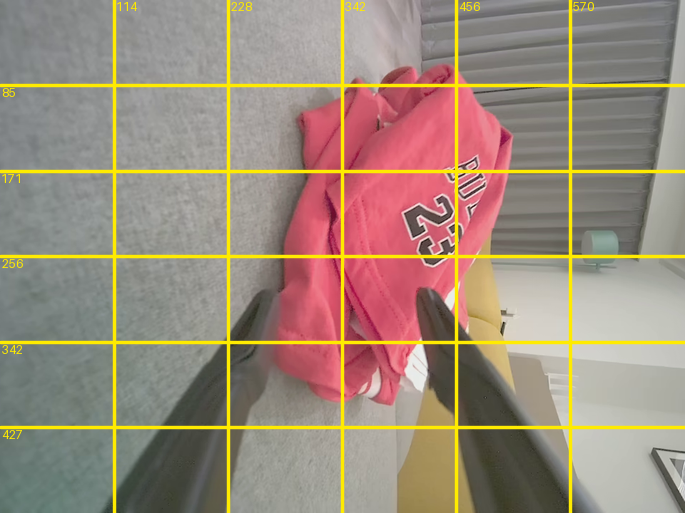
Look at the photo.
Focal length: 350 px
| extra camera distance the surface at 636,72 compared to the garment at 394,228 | 2660 mm |
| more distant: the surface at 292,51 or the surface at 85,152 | The surface at 292,51 |
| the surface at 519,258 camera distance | 3504 mm |
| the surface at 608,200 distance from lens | 3175 mm |
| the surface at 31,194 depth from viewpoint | 76 mm |
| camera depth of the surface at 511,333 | 2099 mm |
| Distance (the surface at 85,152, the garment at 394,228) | 132 mm |
